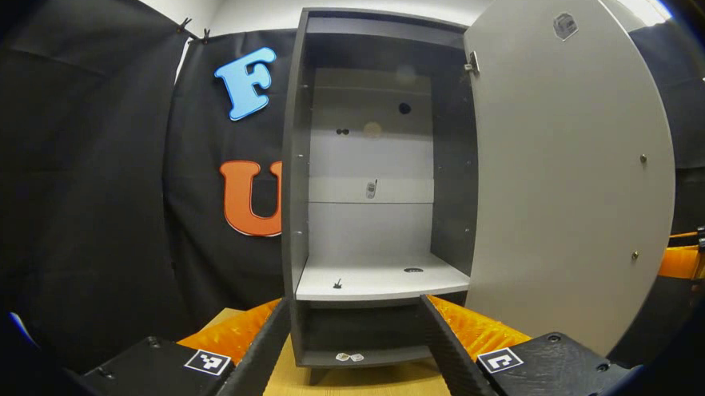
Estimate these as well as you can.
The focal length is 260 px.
For my depth test, please say which of pixel (390,50) and the dark cabinet located at (294,162) is the farther object. Reply in plain English.
Comparing pixel (390,50) with the dark cabinet located at (294,162), the object at greater depth is pixel (390,50).

For the log: distance between pixel (279,37) and the dark cabinet located at (294,162)? Round it. Reply in plain English.
A straight line from pixel (279,37) to the dark cabinet located at (294,162) would be 90 cm long.

Let me know the depth of pixel (517,117). Round it. Reply in plain English.
The depth at pixel (517,117) is 32 cm.

Let me check the distance from pixel (332,37) to pixel (173,142). Round it. Reply in plain English.
The actual distance between pixel (332,37) and pixel (173,142) is close to 78 cm.

Please tell me the depth of pixel (279,37) as seen from the camera. Round it. Reply in plain English.
The distance between the lens and pixel (279,37) is 89 cm.

please estimate depth for pixel (531,152)
Round it. Reply in plain English.
The camera sees pixel (531,152) at a depth of 30 cm.

how far pixel (390,50) from pixel (517,117)
Round it. Reply in plain English.
As the crow flies, pixel (390,50) to pixel (517,117) is 35 cm.

